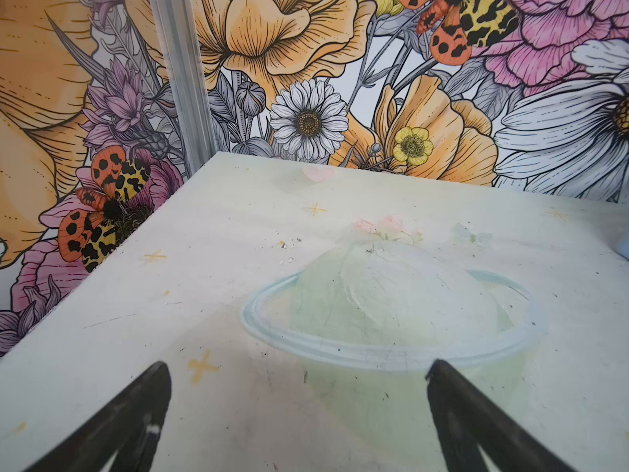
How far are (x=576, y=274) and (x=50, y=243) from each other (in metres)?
0.544

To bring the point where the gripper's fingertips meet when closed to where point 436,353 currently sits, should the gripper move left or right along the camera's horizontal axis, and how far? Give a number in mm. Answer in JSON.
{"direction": "right", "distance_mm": 104}

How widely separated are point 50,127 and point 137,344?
0.695 ft

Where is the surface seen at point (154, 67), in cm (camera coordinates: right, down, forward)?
(-22.2, -21.8, 34.9)

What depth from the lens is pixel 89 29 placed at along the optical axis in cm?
25.6

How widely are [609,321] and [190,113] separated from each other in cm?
56.3

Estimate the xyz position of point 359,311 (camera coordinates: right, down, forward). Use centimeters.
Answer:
(4.0, 6.4, 24.5)

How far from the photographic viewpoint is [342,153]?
44.9 centimetres

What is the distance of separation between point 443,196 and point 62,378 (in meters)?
0.450

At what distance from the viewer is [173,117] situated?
405 millimetres

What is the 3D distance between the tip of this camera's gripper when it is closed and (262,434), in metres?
0.109

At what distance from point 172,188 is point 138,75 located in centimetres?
15.7

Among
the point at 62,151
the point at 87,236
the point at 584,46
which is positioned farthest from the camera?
the point at 584,46

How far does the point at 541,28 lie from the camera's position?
1.039 feet

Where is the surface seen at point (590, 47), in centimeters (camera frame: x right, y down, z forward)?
(32.0, -20.5, 32.0)

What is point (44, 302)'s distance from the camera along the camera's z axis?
0.257 metres

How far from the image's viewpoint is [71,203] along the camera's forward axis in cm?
26.9

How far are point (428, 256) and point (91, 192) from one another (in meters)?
0.386

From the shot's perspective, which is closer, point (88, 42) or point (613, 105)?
point (88, 42)

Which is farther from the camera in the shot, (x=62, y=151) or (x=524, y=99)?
(x=524, y=99)

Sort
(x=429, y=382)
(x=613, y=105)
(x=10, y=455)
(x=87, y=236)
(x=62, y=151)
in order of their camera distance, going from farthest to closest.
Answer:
(x=613, y=105)
(x=87, y=236)
(x=62, y=151)
(x=10, y=455)
(x=429, y=382)

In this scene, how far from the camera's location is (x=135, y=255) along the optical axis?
27.7 centimetres

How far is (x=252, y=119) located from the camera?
44.0 cm

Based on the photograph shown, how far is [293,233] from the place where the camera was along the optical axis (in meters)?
0.316

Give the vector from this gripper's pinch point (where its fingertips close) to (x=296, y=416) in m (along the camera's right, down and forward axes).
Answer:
(-0.007, 0.066, 0.087)

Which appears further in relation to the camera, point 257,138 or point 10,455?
point 257,138

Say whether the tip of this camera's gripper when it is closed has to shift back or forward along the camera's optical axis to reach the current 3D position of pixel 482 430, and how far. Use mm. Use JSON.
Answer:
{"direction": "back", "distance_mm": 23}
